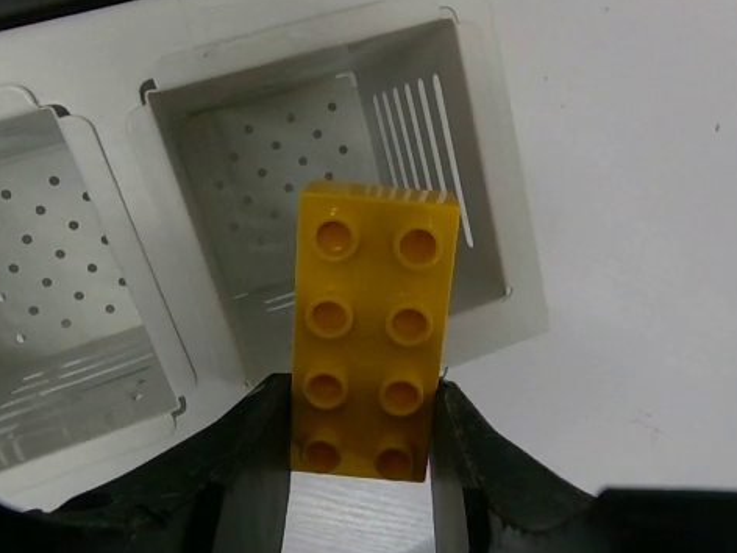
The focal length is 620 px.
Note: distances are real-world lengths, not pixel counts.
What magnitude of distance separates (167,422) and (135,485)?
0.251 feet

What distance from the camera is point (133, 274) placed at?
14.5cm

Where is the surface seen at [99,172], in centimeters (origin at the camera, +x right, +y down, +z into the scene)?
(-6.0, -2.3, 13.9)

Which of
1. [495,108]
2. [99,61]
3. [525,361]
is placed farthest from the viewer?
[525,361]

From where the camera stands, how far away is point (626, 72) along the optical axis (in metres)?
0.310

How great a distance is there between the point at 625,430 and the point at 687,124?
0.175 metres

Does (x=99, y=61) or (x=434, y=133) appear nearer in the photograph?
(x=99, y=61)

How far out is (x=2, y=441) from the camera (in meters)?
0.164

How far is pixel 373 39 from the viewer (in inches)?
6.05

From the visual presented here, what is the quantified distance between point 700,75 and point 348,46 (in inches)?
9.86

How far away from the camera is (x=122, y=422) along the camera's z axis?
15.4 cm

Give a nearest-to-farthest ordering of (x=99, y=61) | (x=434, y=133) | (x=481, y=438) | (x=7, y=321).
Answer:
(x=481, y=438)
(x=99, y=61)
(x=434, y=133)
(x=7, y=321)

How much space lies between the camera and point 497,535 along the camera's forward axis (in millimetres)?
53

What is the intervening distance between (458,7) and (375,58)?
4.7 centimetres

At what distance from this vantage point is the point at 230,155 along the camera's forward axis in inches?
9.66

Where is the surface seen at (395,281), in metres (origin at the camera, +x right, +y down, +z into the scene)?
(0.006, 0.001, 0.128)

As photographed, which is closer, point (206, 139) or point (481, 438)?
point (481, 438)

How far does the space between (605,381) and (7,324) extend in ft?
0.974

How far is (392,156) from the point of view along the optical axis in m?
0.235

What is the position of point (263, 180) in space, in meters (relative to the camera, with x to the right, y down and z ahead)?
(-0.042, -0.038, 0.250)

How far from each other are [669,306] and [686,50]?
0.447ft

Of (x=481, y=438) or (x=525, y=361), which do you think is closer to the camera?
(x=481, y=438)

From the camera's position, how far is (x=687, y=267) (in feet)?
1.123
